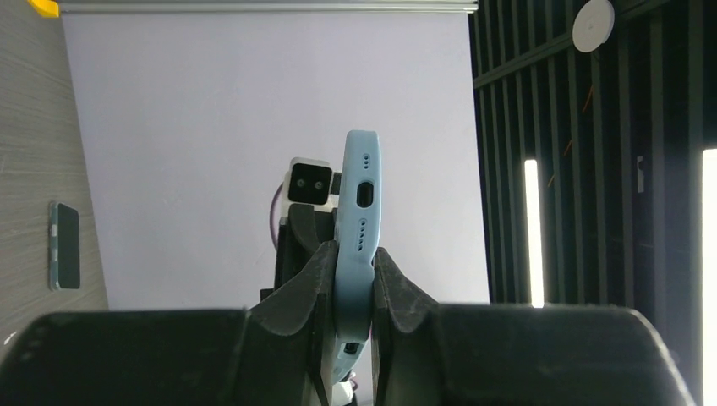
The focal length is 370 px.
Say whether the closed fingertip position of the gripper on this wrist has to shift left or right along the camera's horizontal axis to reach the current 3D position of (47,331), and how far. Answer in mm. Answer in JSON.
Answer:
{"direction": "left", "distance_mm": 25}

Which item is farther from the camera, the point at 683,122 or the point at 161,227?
the point at 683,122

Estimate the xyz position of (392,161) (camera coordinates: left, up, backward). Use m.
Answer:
(-0.087, 0.107, -0.929)

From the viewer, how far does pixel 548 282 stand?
2.443 meters

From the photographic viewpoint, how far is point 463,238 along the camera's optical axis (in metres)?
0.991

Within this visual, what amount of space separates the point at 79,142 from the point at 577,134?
2243 mm

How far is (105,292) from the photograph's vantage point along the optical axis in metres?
0.758

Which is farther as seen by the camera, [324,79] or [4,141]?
[324,79]

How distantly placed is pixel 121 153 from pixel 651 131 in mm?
2132

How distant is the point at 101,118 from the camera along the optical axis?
769 mm

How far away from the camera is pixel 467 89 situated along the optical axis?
966 mm

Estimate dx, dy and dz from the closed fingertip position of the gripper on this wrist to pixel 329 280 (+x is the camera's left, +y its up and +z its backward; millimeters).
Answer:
(5, -4, 44)

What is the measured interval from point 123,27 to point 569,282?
2529 mm

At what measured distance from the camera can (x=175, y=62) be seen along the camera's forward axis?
79.9cm

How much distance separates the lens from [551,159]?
2.320 m

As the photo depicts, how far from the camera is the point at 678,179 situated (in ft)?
5.281

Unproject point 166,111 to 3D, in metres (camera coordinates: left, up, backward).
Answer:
(0.423, 0.205, -0.801)

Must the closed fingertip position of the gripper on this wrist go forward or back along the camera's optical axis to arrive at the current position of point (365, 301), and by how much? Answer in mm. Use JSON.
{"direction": "back", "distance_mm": 32}

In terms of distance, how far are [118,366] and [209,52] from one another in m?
0.914

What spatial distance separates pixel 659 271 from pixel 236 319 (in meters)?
2.164

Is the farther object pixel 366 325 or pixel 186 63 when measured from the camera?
pixel 186 63

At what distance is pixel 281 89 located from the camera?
0.855 m

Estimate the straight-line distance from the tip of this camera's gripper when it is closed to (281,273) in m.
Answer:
0.191

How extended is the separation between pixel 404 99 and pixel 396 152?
136mm

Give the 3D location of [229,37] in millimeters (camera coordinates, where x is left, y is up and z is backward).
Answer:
(292, 376, -821)

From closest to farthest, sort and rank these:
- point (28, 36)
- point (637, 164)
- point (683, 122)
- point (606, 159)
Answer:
point (28, 36), point (683, 122), point (637, 164), point (606, 159)

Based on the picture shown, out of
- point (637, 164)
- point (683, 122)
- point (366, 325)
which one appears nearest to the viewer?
point (366, 325)
